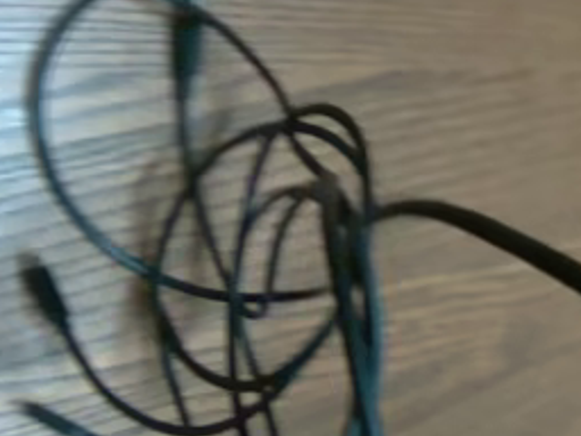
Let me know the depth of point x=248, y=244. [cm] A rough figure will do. About 37cm from the camera.
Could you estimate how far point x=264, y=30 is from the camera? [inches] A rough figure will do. Point x=264, y=30 sits about 15in away.
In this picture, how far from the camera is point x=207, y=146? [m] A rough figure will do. Close to 0.36m.
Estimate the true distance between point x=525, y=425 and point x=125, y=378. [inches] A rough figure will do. That's roughly 11in.
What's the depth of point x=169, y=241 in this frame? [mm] Estimated at 353mm.
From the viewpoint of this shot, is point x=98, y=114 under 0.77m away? yes
